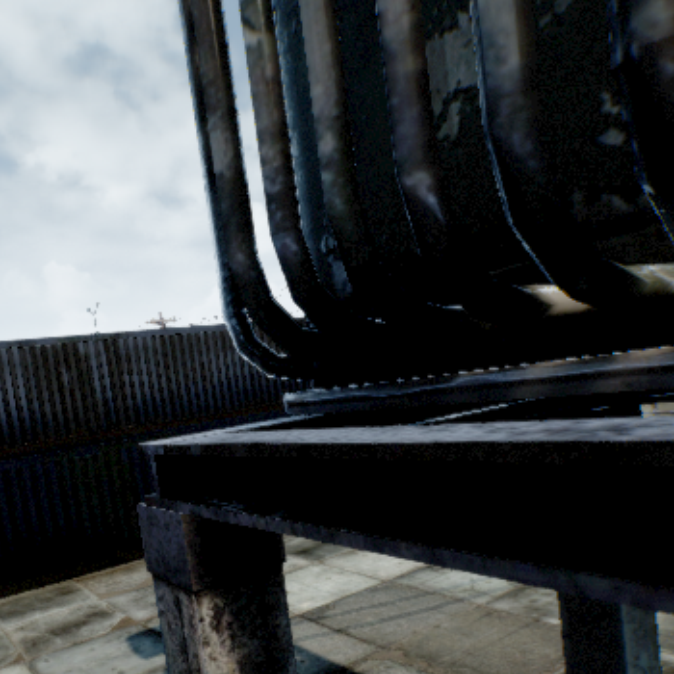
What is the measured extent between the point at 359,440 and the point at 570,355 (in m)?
0.73

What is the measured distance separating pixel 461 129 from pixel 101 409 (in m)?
16.5

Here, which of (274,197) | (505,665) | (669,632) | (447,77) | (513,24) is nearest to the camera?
(513,24)

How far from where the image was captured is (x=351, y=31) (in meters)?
2.12

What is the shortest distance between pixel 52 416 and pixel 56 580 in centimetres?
473

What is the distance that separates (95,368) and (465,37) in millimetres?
16552

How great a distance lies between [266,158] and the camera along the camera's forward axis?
1543 mm

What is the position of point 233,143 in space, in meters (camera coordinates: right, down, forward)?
(-0.28, -0.49, 1.70)

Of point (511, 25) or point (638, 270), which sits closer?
point (511, 25)

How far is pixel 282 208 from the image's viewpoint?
153cm

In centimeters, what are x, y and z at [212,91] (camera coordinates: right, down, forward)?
(-34, -62, 171)

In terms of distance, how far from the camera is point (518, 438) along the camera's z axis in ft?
2.86

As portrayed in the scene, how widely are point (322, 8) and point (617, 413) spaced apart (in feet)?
7.82

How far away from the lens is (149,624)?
9624 millimetres

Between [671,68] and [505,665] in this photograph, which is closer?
[671,68]

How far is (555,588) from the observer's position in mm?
803

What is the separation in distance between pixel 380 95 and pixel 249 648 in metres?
1.69

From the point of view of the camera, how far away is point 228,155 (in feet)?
5.58

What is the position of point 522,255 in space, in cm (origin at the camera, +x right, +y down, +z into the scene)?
(44, -18, 170)

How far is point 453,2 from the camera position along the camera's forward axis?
184 cm

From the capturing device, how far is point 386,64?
124 cm

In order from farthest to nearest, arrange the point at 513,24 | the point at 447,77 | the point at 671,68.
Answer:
the point at 447,77
the point at 513,24
the point at 671,68

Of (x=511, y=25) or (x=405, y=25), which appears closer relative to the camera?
(x=511, y=25)
